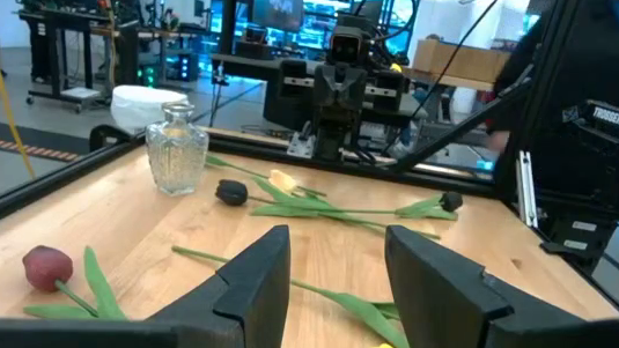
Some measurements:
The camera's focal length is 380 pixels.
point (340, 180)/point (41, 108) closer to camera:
point (340, 180)
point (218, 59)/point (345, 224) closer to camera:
point (345, 224)
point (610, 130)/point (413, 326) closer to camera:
point (413, 326)
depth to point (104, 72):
4.953 meters
